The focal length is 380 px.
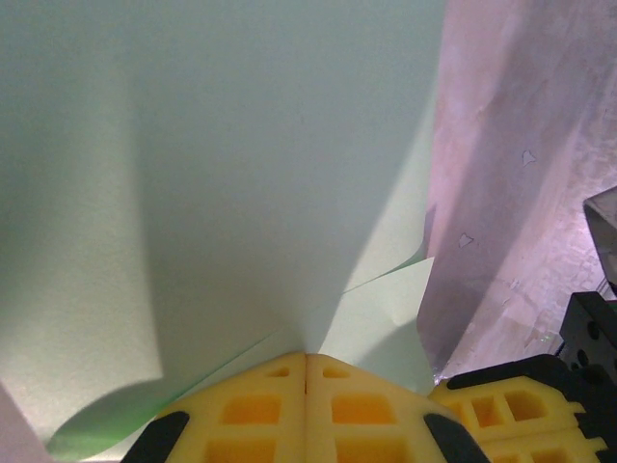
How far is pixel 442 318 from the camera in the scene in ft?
0.480

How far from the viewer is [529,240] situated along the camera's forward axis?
19.3 centimetres

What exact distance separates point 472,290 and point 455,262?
29 mm

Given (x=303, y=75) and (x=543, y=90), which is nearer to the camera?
(x=303, y=75)

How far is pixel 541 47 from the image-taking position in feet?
0.445

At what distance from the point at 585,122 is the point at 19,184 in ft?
0.813

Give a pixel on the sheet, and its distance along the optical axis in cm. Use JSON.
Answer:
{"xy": [242, 174], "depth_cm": 6.7}

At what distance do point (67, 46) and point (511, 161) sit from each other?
15.0cm

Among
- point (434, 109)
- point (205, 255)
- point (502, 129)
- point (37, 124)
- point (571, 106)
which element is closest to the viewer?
point (37, 124)

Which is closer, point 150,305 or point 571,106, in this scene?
point 150,305

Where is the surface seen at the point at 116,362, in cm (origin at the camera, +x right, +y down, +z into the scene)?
(-3.0, 2.1, 6.1)

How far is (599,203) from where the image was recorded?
95 mm

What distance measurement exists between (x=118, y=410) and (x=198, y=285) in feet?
0.080

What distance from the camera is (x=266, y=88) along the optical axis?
0.065 m

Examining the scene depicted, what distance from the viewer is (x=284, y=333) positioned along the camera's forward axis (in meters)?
0.086

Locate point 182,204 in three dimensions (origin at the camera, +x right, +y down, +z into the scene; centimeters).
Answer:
(-1.9, -0.5, 6.1)

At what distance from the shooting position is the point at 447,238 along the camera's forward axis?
129 mm

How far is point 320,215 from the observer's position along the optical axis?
0.083 metres
